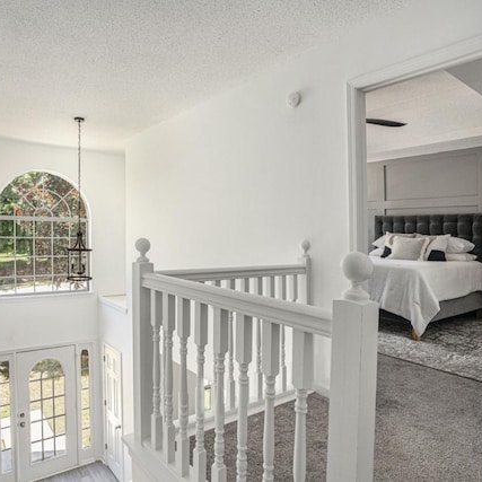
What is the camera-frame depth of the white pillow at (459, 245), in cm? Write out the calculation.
Opposite edges: (447, 242), (475, 247)
True size parallel to the image plane ≈ 35.0 cm
Apparent size = √((475 - 447)² + (247 - 242)²) = 28 px
Focal length ≈ 390 px
Depth = focal length × true size / apparent size = 390 × 35.0 / 28 = 487.5 cm
